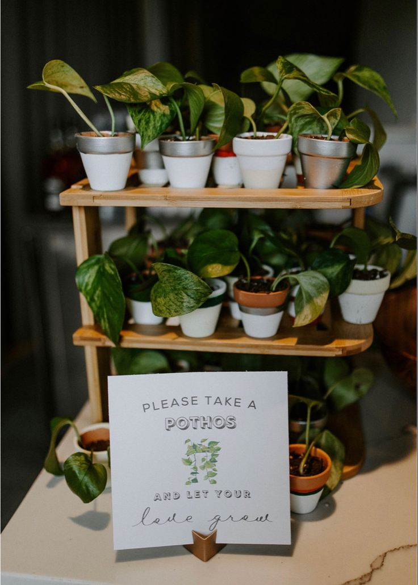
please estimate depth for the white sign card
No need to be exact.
approximately 737 mm
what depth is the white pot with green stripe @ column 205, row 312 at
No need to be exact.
approximately 802 mm
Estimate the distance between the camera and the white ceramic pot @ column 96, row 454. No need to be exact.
approximately 822 mm
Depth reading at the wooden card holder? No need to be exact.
approximately 736 mm
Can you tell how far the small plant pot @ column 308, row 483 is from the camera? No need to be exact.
approximately 772 mm
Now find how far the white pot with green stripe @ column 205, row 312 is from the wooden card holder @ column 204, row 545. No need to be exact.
approximately 208 mm
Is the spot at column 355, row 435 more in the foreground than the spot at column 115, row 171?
no
